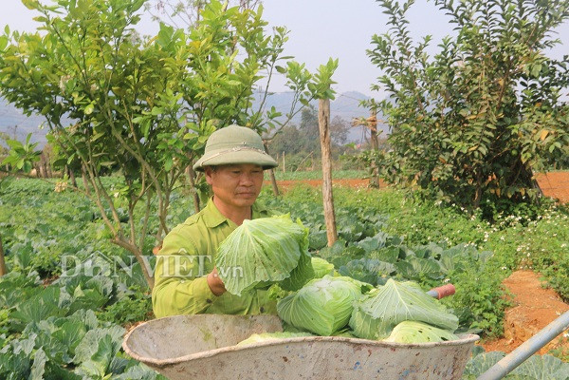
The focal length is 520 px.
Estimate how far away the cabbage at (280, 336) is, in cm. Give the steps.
Edge pixels: (237, 343), (312, 334)
Real span ≈ 24.0 cm
Span in the image = √((312 - 237)² + (343 - 334)²) = 76 px
Distance from the camera = focal length × real span / span in the image = 520 × 24.0 / 76 = 164.2 cm
